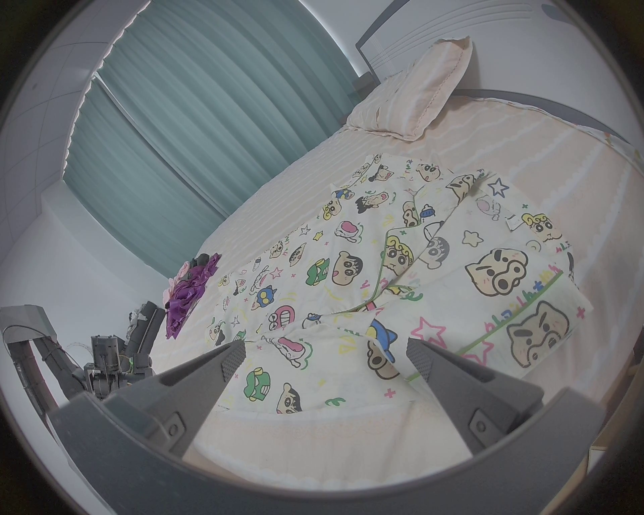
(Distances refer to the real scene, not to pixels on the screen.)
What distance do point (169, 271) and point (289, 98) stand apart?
8.328 feet

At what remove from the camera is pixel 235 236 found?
75.5 centimetres

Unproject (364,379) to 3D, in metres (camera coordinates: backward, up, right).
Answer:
(-0.126, -0.103, 0.036)

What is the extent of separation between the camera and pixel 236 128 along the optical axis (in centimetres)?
113.4

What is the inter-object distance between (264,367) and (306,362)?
0.068 meters

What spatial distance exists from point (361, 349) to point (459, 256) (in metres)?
0.134

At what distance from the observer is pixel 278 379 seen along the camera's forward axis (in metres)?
0.174

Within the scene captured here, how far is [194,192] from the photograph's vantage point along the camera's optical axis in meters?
1.404

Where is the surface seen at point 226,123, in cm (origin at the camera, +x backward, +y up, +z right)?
(-108.7, 110.8, -78.6)

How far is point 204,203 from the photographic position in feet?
4.892

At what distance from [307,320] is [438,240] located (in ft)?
0.565

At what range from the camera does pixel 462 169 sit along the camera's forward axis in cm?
21.2

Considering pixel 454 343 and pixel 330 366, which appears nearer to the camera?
pixel 454 343

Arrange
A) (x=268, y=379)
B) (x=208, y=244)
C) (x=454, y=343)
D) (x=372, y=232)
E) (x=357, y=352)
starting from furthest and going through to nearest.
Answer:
1. (x=208, y=244)
2. (x=372, y=232)
3. (x=268, y=379)
4. (x=357, y=352)
5. (x=454, y=343)

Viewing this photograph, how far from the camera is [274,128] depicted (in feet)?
3.915

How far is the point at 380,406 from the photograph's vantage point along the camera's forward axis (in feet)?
0.355

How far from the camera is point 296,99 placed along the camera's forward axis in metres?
1.065

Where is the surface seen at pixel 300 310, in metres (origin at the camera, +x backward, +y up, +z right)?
(-0.234, -0.073, -0.029)

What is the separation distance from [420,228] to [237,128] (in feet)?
5.307

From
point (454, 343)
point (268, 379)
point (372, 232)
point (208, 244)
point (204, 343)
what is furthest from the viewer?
point (208, 244)

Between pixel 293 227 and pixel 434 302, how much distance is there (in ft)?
1.159

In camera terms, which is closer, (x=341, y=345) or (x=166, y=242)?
(x=341, y=345)
